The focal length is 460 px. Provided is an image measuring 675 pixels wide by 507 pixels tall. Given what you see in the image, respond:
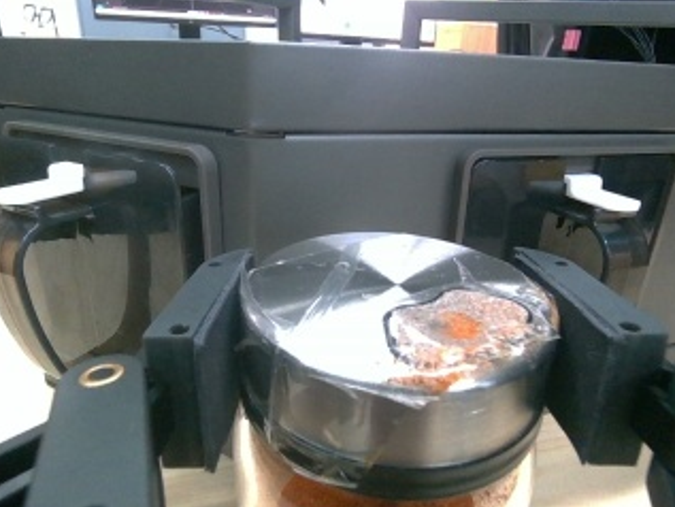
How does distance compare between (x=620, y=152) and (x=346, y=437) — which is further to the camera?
(x=620, y=152)

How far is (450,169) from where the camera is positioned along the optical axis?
134mm

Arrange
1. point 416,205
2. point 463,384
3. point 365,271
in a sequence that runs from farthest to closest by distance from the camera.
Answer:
point 416,205 > point 365,271 > point 463,384

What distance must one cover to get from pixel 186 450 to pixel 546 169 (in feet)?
0.42

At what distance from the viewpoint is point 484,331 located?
0.243 feet

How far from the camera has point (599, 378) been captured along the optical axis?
0.07m

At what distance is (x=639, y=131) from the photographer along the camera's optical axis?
0.15 meters

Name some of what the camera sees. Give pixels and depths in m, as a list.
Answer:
- spice jar (397,350): 0.069 m

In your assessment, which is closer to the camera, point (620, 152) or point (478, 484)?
point (478, 484)

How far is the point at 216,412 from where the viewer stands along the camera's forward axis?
7.6cm

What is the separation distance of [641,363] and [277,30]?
6.068 feet

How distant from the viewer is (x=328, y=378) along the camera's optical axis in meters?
0.07

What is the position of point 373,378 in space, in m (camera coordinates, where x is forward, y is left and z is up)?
(0.064, -0.005, -0.017)

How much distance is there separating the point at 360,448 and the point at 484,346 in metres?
0.02

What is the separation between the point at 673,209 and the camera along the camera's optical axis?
176 millimetres

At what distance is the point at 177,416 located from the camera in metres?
0.07

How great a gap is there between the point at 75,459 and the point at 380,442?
0.127 feet

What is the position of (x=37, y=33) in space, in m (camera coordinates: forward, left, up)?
(1.489, 0.979, 0.719)
